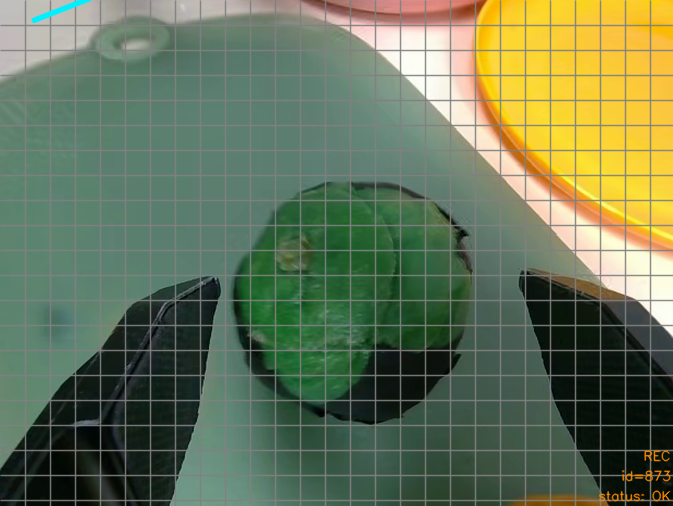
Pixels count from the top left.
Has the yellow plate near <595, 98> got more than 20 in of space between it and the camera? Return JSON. {"estimate": false}
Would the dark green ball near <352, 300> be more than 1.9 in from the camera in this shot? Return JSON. {"estimate": true}
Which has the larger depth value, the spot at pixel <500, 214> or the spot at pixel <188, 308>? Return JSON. {"estimate": "spot at pixel <500, 214>"}
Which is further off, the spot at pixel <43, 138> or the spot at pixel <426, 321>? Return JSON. {"estimate": "spot at pixel <43, 138>"}
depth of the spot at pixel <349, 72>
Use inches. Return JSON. {"estimate_in": 8.2}
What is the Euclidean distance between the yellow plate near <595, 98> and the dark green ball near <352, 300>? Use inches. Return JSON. {"estimate_in": 7.6}
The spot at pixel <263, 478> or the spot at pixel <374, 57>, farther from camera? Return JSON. {"estimate": "spot at pixel <374, 57>"}
